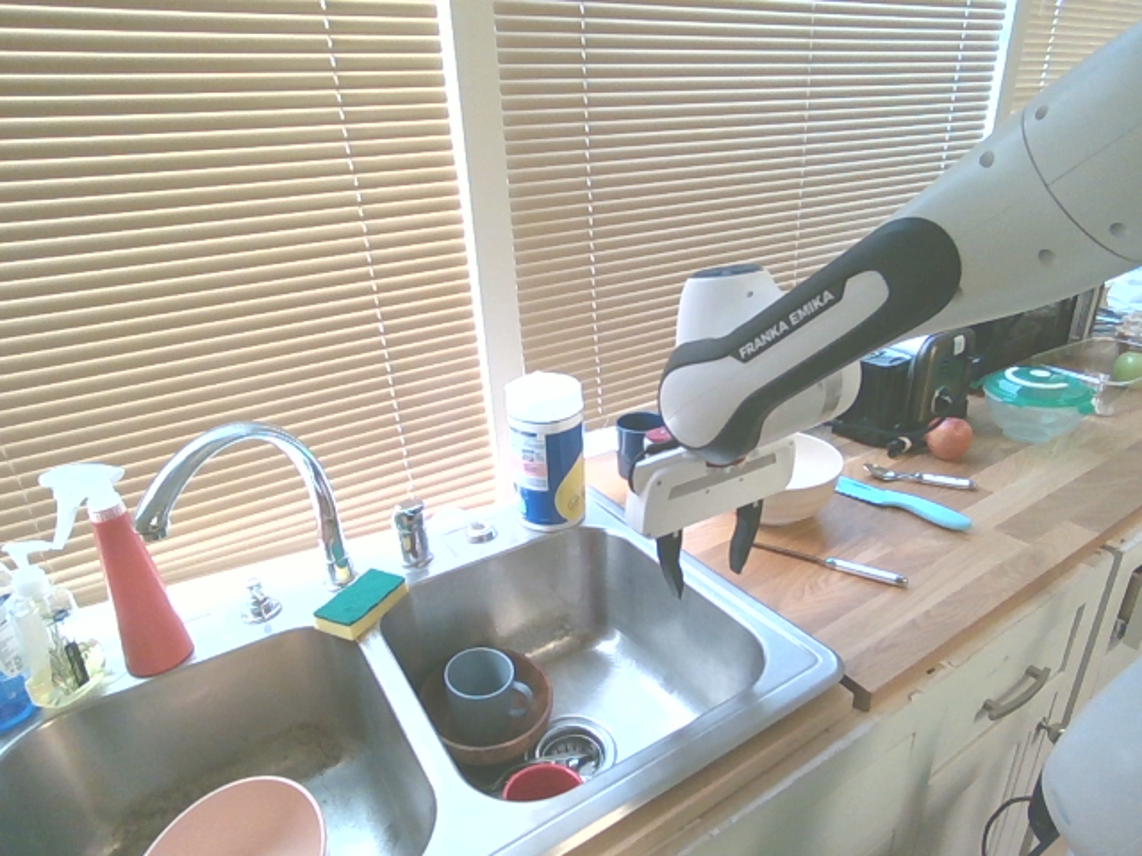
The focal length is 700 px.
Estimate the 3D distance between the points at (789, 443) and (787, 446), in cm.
0.5
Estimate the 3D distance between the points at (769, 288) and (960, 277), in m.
0.226
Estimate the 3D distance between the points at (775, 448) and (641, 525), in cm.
16.4
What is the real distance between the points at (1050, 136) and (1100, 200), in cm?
4.2
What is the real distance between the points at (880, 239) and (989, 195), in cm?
5.8
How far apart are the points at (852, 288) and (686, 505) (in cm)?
32.1
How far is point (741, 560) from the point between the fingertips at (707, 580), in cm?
4.4
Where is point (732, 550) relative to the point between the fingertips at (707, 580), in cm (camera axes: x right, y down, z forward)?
3.1, -3.2, 1.3
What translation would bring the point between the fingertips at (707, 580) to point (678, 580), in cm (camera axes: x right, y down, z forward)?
-3.8, -0.9, -3.9
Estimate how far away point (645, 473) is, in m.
0.675
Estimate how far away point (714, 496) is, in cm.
71.6
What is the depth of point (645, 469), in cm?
67.6
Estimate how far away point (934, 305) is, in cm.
40.6
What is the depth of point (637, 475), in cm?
67.4
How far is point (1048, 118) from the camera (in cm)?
36.8
